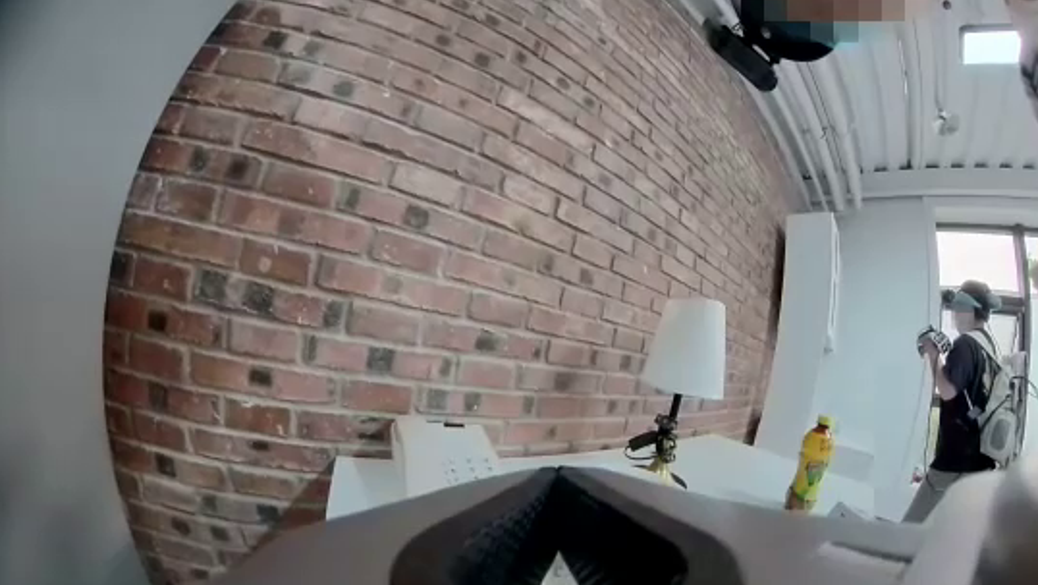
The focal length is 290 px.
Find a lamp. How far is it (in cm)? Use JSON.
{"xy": [687, 348], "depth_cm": 48.4}
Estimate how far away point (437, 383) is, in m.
0.473
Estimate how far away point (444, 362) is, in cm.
47.8
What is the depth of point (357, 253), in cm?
38.2
